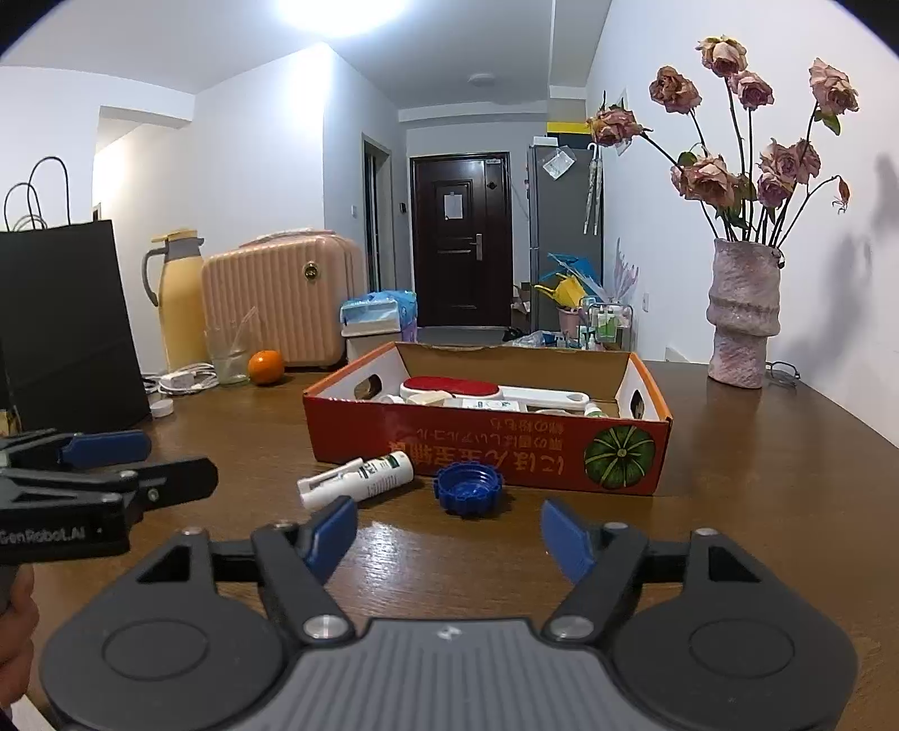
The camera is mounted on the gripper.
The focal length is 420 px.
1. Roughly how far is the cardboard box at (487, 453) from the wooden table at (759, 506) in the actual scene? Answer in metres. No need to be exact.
roughly 0.25 metres
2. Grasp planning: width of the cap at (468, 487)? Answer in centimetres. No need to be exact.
roughly 5 centimetres
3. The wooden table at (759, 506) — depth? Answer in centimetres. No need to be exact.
roughly 28 centimetres
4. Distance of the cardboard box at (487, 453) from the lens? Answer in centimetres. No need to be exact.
roughly 34 centimetres
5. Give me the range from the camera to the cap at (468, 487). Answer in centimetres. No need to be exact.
roughly 33 centimetres
